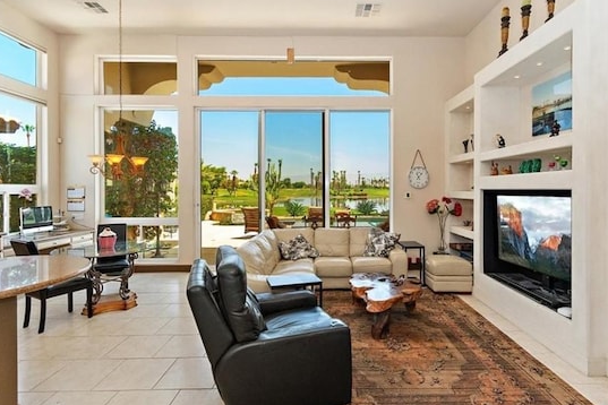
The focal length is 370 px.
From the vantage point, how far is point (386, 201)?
6630 millimetres

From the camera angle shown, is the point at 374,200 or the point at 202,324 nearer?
the point at 202,324

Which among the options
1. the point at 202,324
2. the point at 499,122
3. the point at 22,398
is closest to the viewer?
the point at 202,324

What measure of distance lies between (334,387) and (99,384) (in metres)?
1.83

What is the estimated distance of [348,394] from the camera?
2.49 m

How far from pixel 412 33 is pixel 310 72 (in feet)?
6.19

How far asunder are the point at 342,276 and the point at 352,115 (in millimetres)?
2964

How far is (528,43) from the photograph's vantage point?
141 inches

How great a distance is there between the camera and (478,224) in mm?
4778

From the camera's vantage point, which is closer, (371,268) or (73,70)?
(371,268)

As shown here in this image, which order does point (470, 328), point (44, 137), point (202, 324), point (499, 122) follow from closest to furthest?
point (202, 324) < point (470, 328) < point (499, 122) < point (44, 137)

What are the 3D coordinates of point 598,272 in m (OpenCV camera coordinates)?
(2.33, 0.55, 2.84)

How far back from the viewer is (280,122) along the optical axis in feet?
21.8

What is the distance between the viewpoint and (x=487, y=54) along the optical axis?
18.1 feet

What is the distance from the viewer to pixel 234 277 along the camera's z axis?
2.28 m

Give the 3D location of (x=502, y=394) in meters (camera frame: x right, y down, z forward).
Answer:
(1.40, 1.35, 2.61)

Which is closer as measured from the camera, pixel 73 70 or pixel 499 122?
pixel 499 122

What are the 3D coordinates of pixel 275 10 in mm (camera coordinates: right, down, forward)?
(-419, -2887, 5452)

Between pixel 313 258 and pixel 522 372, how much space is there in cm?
312

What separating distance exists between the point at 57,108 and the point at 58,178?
1.22m

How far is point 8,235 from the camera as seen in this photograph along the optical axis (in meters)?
5.52

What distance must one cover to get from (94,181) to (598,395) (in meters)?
7.29

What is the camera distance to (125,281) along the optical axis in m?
4.85
